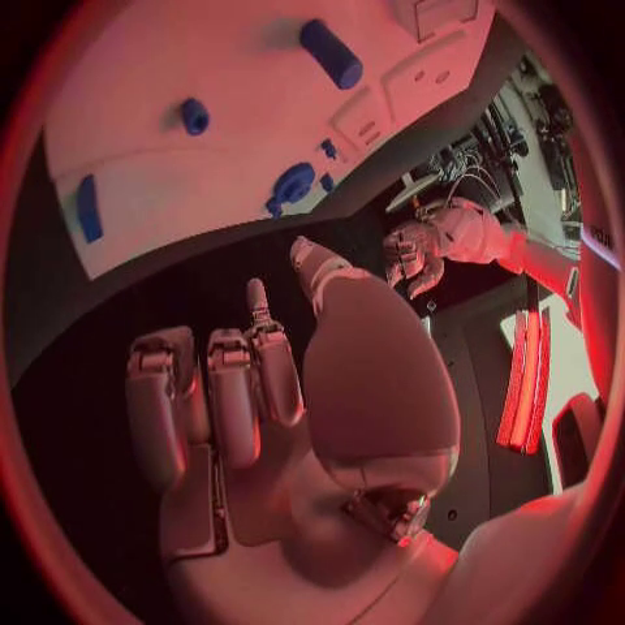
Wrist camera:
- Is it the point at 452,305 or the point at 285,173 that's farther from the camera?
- the point at 452,305
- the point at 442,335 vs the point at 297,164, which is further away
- the point at 442,335
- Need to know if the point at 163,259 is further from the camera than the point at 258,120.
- yes
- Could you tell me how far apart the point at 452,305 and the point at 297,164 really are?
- ~329.7 cm
